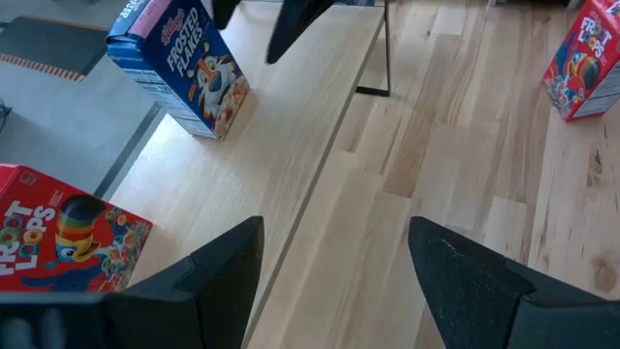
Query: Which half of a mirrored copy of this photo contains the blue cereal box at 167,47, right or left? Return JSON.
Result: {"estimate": "right"}
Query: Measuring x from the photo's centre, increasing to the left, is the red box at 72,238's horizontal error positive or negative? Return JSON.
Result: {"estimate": "positive"}
